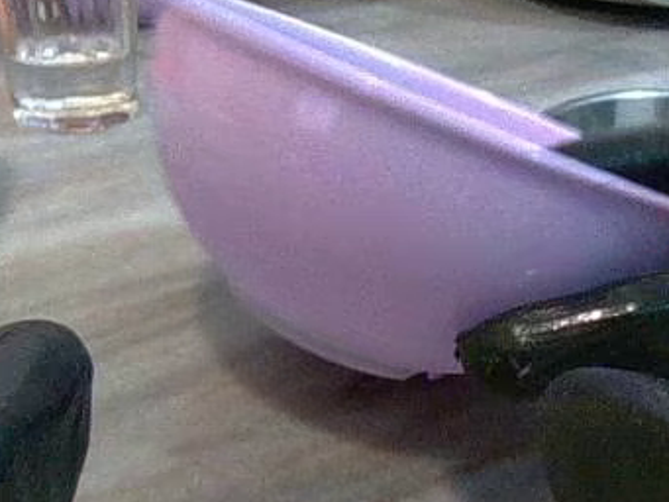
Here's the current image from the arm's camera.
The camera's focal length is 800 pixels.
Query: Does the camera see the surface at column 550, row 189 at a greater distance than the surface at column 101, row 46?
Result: no
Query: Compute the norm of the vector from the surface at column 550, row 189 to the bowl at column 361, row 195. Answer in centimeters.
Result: about 3.2 centimetres
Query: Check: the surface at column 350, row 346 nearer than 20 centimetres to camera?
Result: yes
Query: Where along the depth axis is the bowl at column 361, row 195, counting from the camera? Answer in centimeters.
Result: about 14.5 centimetres
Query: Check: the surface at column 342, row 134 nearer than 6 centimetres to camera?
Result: no
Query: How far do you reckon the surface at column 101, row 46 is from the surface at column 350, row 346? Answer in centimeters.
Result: about 23.9 centimetres
